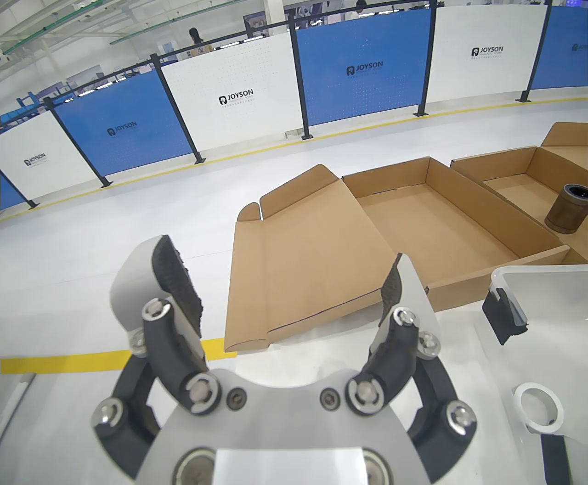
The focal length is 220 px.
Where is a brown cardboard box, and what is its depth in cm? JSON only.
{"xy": [317, 260], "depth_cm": 36.7}
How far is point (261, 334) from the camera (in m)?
0.32
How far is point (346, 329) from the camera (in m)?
0.30
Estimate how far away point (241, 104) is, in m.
2.45
